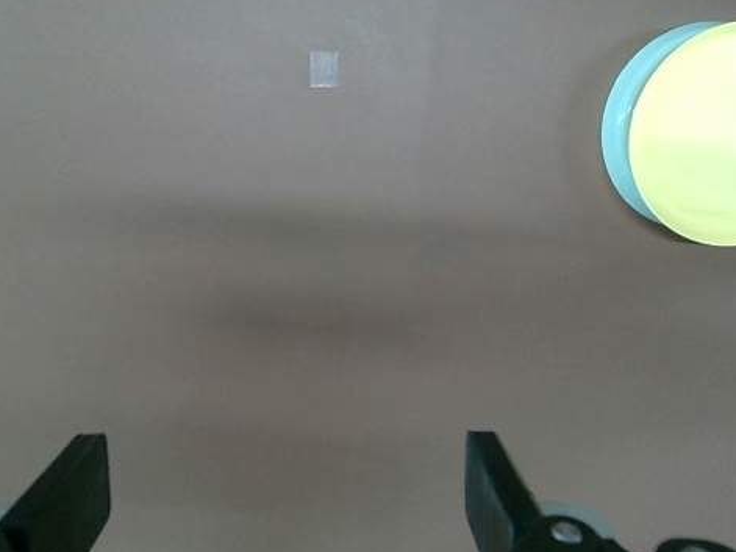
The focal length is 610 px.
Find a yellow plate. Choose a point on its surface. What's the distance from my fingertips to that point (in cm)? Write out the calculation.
Where the fingertips would meet: at (287, 445), depth: about 16.4 cm
Yellow plate: at (724, 132), depth: about 50.9 cm
Forward = object depth - fingertip depth = 50.9 - 16.4 = 34.5 cm
Right of the fingertips: about 34.9 cm
Down from the fingertips: about -13.4 cm
Straight-line distance = sqrt(forward^2 + right^2 + down^2) = sqrt(34.5^2 + 34.9^2 + (-13.4)^2) = 50.9 cm
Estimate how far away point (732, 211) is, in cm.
51.8
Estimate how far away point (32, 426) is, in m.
0.578
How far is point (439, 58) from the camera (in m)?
0.519
